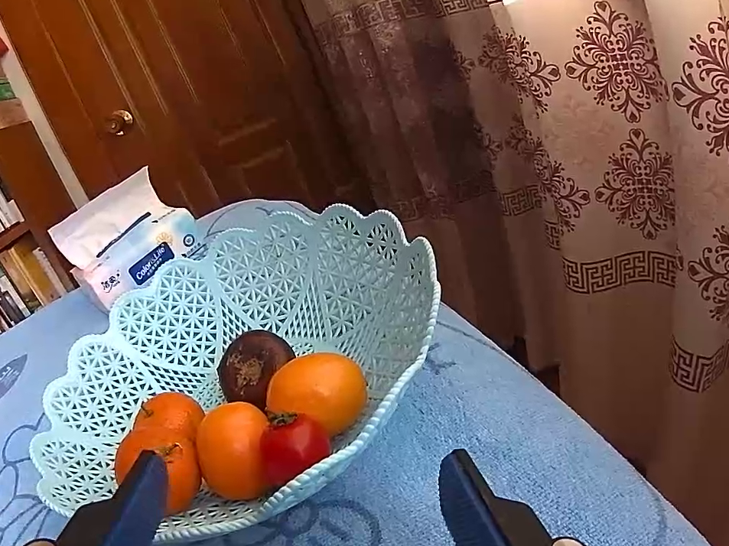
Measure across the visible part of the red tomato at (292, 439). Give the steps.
Real span ≈ 2.5 cm
Opposite edges: (263, 459), (320, 422)
Span in pixels = √((320 − 263)² + (459 − 422)²) = 68 px
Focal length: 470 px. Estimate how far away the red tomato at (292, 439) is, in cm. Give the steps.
Depth = focal length × real span / span in pixels = 470 × 2.5 / 68 = 17.3 cm
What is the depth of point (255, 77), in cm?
111.5
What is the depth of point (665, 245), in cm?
46.5
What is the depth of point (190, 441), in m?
0.195
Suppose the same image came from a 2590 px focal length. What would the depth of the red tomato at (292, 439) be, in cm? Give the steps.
Depth = focal length × real span / span in pixels = 2590 × 2.5 / 68 = 95.2 cm
